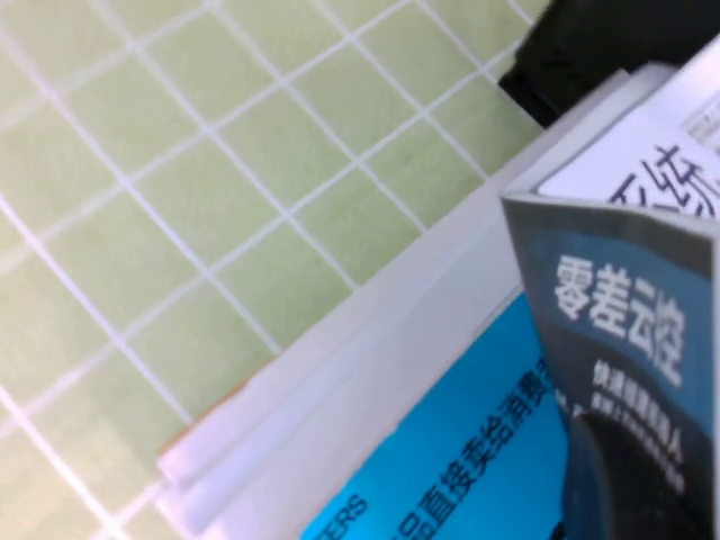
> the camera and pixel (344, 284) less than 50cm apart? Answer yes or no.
yes
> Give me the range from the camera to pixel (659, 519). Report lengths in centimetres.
Somewhere near 8.0cm.
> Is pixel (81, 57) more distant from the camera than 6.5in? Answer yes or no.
yes
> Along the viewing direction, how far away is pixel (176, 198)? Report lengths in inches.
Depth: 11.0in.
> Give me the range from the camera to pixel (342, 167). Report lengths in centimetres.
Roughly 29.3cm from the viewpoint.
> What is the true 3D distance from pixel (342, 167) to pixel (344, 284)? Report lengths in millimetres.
Estimated: 54mm.
